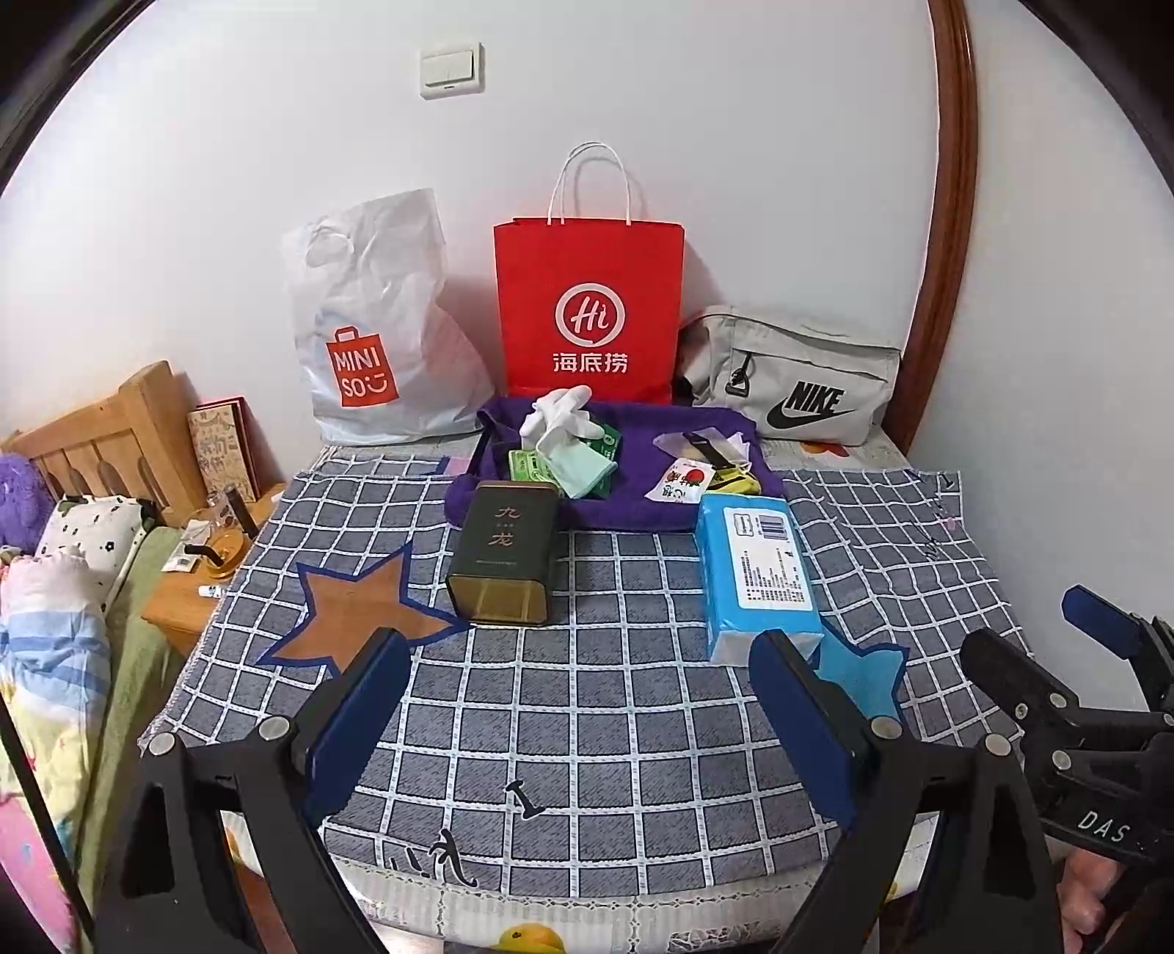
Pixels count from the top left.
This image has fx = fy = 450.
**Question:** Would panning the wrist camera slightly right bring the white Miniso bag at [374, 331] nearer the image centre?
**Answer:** no

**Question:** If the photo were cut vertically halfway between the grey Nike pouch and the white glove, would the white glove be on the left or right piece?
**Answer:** left

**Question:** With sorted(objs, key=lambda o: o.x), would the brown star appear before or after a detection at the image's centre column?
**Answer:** before

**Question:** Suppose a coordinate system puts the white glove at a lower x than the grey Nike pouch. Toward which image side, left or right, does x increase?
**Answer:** right

